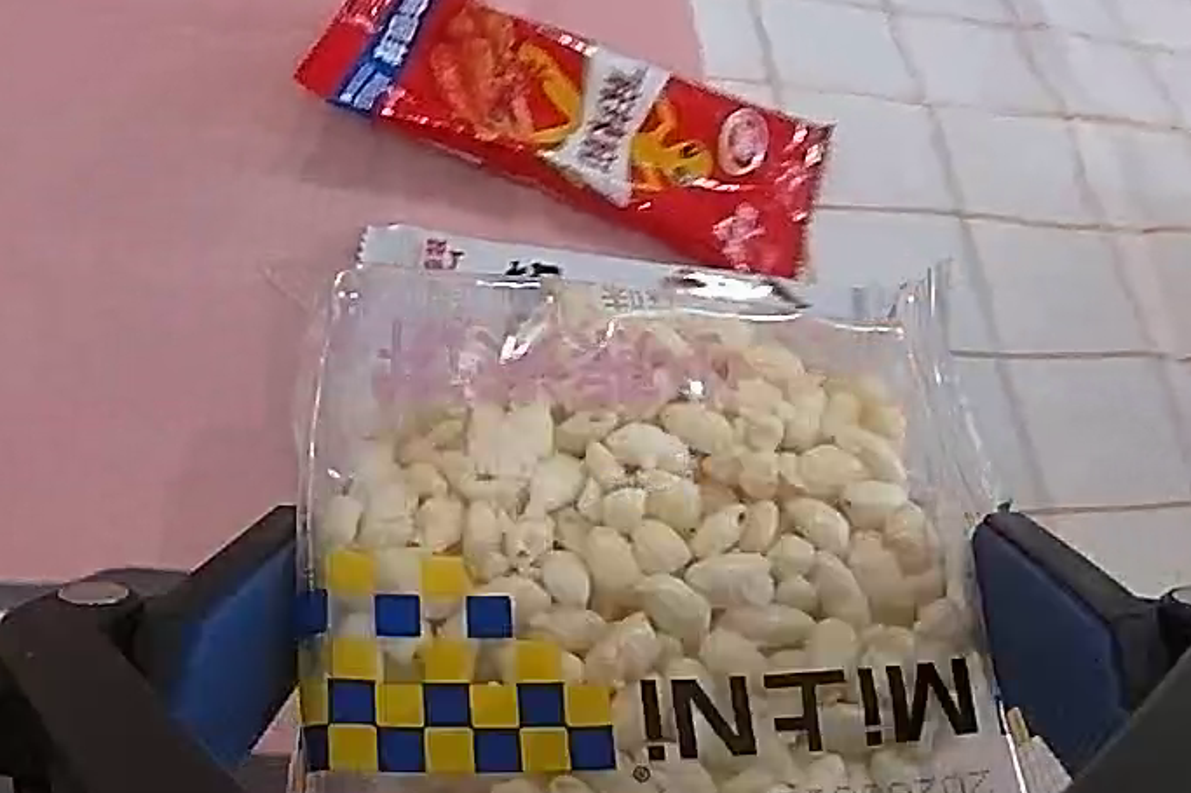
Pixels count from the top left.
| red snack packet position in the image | (560, 107) |
